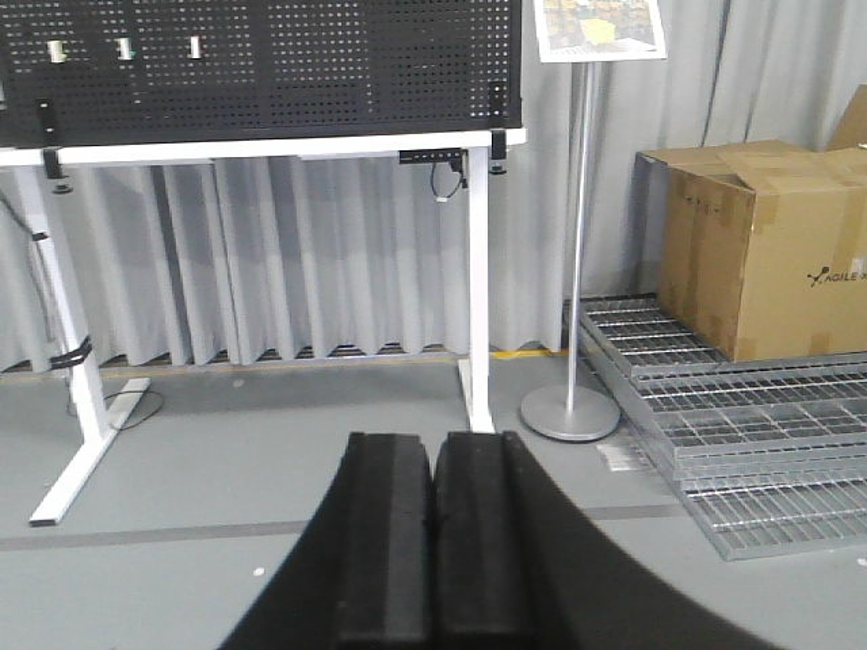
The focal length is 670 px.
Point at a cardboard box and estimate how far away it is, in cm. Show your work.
Pixel: (763, 271)
Edges: (762, 153), (762, 358)
Size in pixels = 358 - 153 = 205 px
True size ≈ 53.1 cm
Depth = focal length * true size / size in pixels = 670 * 53.1 / 205 = 173.5 cm
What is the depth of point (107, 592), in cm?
136.0
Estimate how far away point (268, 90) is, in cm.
130.6
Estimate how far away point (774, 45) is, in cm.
210.2
